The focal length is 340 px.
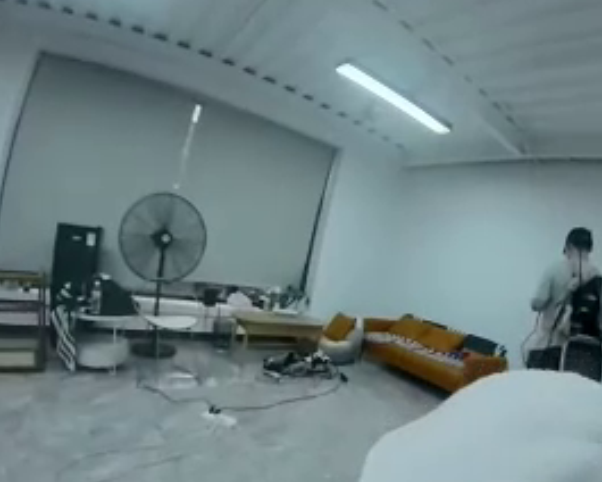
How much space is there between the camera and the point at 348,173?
4599 millimetres

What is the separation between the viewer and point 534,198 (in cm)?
307.4

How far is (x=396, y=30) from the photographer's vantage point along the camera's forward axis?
239.2cm

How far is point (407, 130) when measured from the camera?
165.87 inches

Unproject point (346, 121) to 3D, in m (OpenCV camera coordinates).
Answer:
(0.518, -1.536, 4.518)

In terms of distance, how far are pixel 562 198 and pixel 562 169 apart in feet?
1.091

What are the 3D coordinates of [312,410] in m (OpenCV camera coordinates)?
(0.027, 1.244, 2.407)

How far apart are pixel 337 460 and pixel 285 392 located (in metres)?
1.035

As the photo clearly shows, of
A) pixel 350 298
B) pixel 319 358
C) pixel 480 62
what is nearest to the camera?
pixel 480 62

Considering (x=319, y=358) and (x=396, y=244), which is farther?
(x=396, y=244)

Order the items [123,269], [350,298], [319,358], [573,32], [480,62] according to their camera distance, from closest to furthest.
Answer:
1. [573,32]
2. [480,62]
3. [319,358]
4. [123,269]
5. [350,298]

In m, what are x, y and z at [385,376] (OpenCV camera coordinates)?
(0.860, 1.460, 3.472)

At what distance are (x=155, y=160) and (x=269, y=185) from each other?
129.9 cm

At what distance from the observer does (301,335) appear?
11.613 ft

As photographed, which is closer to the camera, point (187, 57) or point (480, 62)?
point (480, 62)

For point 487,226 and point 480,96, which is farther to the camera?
point 487,226

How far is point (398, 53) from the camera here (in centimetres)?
252.4

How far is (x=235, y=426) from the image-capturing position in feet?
6.728

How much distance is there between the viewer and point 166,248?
3.377m

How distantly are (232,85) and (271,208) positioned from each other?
1.454 metres

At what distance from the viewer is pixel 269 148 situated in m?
4.408

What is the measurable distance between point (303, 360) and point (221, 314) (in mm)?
1228

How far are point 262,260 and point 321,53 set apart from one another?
240.9cm
